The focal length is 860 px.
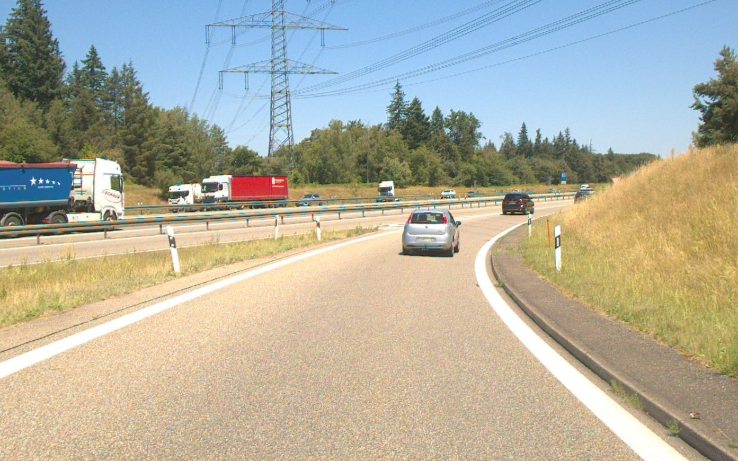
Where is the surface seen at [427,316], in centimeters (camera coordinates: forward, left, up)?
(1312, -90, -126)

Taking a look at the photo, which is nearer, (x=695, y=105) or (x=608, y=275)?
(x=608, y=275)

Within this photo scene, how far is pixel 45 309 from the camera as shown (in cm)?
1231

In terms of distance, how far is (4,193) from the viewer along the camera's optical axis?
40389 mm

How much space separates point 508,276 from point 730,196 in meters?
6.12

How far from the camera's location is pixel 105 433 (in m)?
5.92

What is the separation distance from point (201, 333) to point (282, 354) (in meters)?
1.78

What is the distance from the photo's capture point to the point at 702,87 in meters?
76.4

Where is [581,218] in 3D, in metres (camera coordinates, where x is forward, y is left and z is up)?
(36.54, -9.11, 0.51)

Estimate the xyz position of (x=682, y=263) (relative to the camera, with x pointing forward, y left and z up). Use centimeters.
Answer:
(1636, -603, -61)

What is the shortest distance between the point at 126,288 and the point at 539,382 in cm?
990

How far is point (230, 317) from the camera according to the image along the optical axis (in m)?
12.3

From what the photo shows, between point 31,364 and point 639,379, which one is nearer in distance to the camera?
point 639,379

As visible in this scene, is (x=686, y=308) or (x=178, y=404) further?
(x=686, y=308)

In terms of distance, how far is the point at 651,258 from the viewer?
18.4m

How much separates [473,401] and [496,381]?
3.23ft

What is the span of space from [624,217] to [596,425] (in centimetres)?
2556

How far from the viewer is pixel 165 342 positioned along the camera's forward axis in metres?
10.00

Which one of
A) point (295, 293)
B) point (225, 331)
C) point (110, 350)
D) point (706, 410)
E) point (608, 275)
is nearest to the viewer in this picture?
point (706, 410)

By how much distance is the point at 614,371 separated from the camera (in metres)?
8.27

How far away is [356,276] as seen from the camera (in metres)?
19.8

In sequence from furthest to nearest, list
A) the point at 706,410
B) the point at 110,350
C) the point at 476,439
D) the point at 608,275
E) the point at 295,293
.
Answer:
the point at 608,275 > the point at 295,293 > the point at 110,350 > the point at 706,410 > the point at 476,439

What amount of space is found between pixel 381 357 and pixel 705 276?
732 cm
